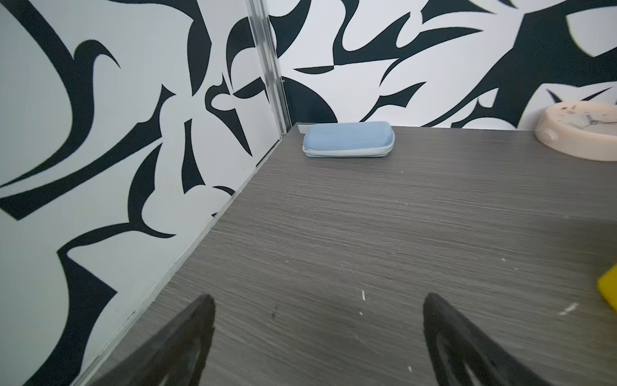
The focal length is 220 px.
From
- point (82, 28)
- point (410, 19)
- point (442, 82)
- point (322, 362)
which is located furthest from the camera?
point (442, 82)

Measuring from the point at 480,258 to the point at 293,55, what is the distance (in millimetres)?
510

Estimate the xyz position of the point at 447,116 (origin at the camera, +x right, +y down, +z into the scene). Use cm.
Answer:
(29.9, -14.8, 47.4)

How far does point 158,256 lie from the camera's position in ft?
1.098

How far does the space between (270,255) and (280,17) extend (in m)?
0.473

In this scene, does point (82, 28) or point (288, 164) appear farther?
point (288, 164)

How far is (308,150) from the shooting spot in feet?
1.471

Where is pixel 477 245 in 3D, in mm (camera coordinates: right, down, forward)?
(203, 65, 263)

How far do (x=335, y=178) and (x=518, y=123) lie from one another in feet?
1.277

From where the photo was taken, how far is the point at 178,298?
26.6cm

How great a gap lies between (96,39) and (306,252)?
342mm

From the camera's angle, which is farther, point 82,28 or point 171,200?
point 171,200

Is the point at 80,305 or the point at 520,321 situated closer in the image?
the point at 520,321

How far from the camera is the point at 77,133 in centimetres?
24.0

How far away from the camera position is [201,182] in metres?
0.399

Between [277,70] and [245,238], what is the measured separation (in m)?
0.406

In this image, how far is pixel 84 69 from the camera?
0.239m

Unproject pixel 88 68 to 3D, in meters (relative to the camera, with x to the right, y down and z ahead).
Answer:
(-0.251, -0.127, 0.243)

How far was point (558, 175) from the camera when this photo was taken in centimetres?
33.2

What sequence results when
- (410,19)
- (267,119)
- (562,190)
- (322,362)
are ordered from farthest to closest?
(267,119)
(410,19)
(562,190)
(322,362)

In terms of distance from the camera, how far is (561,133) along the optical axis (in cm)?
36.0

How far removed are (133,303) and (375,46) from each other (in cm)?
59.2

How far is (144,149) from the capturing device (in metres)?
0.306
